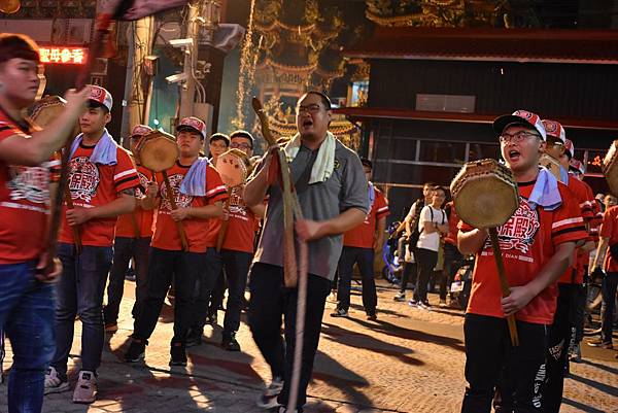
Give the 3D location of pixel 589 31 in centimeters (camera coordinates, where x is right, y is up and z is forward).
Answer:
(776, 484, 2294)

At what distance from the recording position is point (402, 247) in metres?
18.0

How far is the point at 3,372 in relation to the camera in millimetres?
6121

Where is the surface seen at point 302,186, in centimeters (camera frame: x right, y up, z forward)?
(-4, 13, 545)

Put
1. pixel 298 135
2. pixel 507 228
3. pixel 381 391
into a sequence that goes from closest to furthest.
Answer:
1. pixel 507 228
2. pixel 298 135
3. pixel 381 391

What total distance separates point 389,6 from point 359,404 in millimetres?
25275

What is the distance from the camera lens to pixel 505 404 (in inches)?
184

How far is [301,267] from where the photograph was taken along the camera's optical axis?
4.84 metres

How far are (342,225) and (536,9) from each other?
91.6ft

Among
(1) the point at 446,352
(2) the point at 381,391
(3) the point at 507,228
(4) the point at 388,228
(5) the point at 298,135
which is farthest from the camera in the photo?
(4) the point at 388,228

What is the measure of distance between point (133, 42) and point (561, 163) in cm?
2030

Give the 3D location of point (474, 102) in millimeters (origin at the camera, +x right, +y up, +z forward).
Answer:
(4667, 2937, 23422)

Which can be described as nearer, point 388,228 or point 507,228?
point 507,228

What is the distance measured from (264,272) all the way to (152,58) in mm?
19564

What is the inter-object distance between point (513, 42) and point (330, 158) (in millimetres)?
18992

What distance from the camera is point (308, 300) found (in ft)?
17.7

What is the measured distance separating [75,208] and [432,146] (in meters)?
18.2

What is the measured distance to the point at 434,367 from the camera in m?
8.54

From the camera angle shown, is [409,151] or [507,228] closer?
[507,228]

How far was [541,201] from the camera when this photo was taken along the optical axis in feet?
15.5

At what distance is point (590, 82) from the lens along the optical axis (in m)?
22.4

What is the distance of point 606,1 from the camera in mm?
26266
